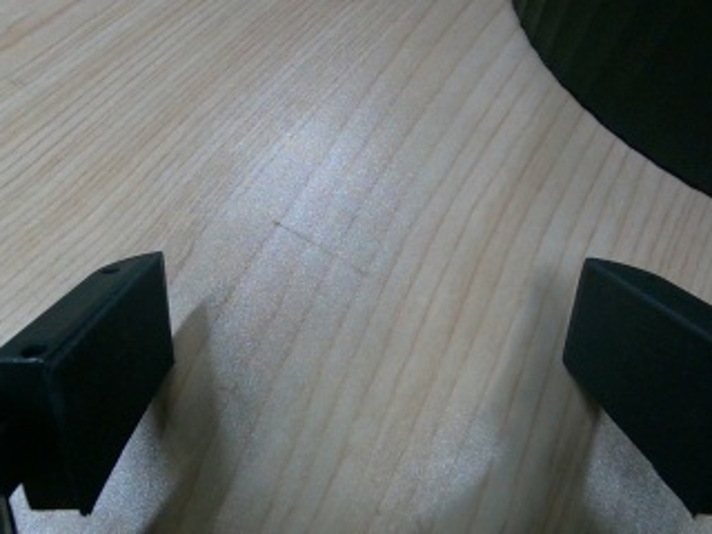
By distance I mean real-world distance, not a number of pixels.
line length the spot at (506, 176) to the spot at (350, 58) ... 2 inches
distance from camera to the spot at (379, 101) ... 5 inches
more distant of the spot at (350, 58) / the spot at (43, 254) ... The spot at (350, 58)
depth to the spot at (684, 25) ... 4 inches
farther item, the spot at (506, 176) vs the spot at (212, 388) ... The spot at (506, 176)
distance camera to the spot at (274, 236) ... 4 inches
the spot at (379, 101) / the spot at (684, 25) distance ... 3 inches
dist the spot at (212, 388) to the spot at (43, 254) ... 2 inches
